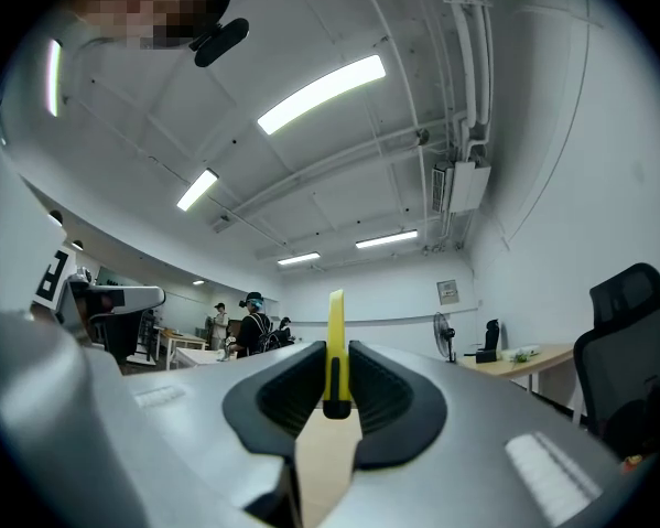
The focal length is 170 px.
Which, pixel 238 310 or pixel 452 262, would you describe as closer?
pixel 452 262

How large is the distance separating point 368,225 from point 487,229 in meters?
2.463

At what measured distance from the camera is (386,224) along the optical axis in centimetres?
363.1

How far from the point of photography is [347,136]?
1.977 metres

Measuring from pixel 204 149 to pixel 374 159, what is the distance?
9.006ft

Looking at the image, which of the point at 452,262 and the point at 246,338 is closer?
the point at 246,338

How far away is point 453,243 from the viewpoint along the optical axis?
376.4 cm

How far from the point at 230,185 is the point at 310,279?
11.873 feet

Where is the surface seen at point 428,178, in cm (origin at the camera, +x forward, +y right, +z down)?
(236.0, 165.1, -145.5)

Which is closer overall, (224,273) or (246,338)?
(246,338)

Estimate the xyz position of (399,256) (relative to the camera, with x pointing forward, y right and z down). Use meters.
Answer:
(4.459, 1.954, -0.212)

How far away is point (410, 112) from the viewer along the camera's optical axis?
1.554 meters

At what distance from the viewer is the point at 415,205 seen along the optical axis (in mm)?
3018

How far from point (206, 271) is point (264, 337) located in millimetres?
3129

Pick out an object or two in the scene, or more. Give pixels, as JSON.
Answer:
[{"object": "yellow utility knife", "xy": [334, 340]}]

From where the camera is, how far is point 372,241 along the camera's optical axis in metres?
3.225

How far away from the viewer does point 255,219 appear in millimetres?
3648

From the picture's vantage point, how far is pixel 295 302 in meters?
5.506
